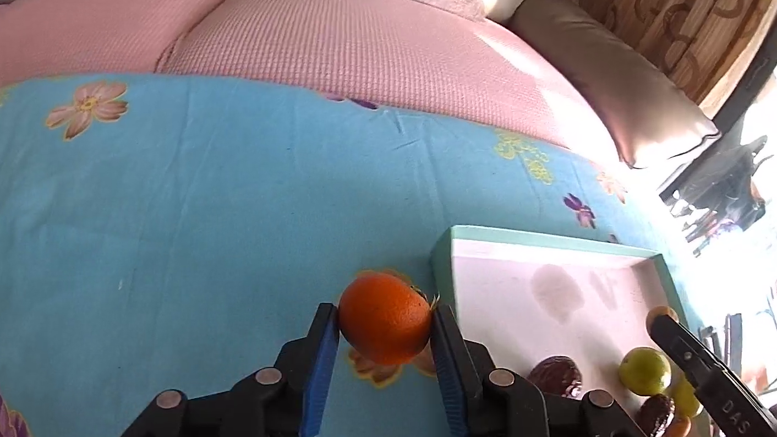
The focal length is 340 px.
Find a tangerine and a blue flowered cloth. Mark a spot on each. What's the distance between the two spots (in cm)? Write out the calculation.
Tangerine: pixel (385, 318), depth ≈ 10.6 cm
Blue flowered cloth: pixel (134, 236), depth ≈ 16.3 cm
Gap in the image plane ≈ 15.1 cm
Depth gap = 16.3 − 10.6 = 5.7 cm
Distance = √(gap in the image plane² + depth gap²) = √(15.1² + 5.7²) = 16.1 cm
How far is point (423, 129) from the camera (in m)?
0.305
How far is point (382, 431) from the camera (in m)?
0.150
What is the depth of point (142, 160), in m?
0.193
